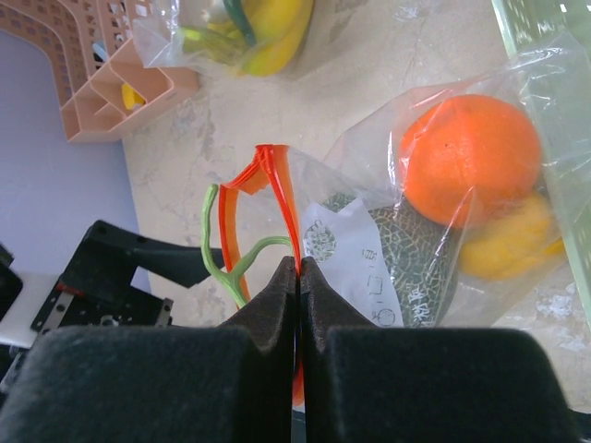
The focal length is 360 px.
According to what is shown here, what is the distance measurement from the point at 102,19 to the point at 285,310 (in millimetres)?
665

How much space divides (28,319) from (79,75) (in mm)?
549

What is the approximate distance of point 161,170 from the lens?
652 millimetres

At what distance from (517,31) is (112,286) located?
336mm

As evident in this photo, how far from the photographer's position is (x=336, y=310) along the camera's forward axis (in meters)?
0.090

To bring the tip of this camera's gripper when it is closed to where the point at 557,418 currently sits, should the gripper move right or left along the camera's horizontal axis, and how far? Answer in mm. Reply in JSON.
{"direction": "right", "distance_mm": 22}

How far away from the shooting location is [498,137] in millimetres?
237

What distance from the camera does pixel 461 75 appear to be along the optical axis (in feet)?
1.000

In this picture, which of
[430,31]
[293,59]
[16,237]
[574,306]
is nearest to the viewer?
[574,306]

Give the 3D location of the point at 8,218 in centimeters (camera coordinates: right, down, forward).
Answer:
(-51.1, -1.4, 62.4)

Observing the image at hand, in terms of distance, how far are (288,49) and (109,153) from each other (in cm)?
54.4

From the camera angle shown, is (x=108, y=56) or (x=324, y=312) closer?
(x=324, y=312)

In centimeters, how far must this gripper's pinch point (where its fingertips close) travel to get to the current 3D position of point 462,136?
15.9

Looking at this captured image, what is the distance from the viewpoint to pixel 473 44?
11.62 inches

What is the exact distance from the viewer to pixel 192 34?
29.8 cm

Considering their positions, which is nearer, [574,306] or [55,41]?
[574,306]

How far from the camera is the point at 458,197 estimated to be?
241 millimetres

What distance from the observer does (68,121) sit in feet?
2.255

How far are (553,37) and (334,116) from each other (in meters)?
0.200

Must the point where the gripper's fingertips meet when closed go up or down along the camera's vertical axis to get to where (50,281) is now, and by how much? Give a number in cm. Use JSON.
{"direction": "down", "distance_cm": 2.7}

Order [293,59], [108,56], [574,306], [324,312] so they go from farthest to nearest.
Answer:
1. [108,56]
2. [293,59]
3. [574,306]
4. [324,312]

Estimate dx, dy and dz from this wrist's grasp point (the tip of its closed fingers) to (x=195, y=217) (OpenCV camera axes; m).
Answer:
(-0.176, -0.031, 0.454)

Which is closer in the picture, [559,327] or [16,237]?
[559,327]

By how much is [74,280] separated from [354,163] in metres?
0.280

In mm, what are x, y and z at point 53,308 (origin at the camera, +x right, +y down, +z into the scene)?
(-187, 62, 269)

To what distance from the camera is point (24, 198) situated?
2.109 ft

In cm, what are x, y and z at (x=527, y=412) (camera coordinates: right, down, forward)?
(1.9, 1.6, 3.0)
